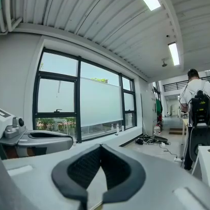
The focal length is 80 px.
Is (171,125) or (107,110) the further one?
(171,125)

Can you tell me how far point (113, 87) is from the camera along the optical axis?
261.7 cm

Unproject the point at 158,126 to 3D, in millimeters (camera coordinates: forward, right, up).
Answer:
(2546, 2018, -807)

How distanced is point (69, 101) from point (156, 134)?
312.4cm

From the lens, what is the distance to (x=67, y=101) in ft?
5.18

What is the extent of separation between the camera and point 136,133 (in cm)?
275.9

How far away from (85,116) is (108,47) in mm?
2033

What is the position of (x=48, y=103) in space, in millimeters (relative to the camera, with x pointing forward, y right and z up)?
(1328, -1129, 29)

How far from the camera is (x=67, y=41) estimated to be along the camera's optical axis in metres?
1.33

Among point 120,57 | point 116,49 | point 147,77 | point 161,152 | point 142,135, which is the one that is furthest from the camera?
point 147,77

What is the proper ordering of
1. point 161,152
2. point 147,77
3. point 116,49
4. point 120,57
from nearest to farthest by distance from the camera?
point 161,152, point 116,49, point 120,57, point 147,77

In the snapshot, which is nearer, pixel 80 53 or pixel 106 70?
pixel 80 53

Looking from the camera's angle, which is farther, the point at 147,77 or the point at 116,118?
the point at 147,77

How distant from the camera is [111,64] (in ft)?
7.61

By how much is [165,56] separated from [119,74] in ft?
5.96

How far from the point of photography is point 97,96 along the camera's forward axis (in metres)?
2.13

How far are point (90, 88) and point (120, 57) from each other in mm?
1531

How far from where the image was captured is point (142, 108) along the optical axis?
313.2cm

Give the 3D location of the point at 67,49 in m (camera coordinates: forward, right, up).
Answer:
(1.485, -0.860, 1.322)

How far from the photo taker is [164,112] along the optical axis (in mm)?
6110

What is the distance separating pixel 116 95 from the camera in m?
2.66

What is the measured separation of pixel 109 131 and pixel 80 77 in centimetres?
178.3

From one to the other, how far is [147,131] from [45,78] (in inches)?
145.48
